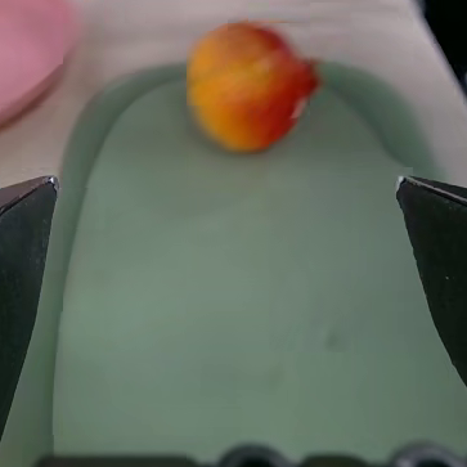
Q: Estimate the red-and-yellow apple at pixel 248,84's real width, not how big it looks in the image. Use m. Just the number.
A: 0.067
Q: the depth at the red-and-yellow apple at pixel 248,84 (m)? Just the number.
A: 0.254
